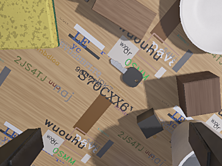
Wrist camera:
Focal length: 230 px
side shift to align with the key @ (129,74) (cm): 0.4 to the right
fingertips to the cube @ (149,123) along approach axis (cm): 16.4
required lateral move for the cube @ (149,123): right
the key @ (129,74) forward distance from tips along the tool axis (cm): 18.6
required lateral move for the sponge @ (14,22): left
